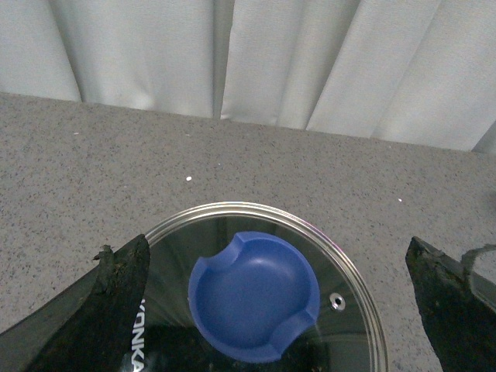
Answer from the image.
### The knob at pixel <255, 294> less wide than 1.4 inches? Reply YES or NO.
NO

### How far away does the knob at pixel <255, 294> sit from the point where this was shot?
Close to 13.9 centimeters.

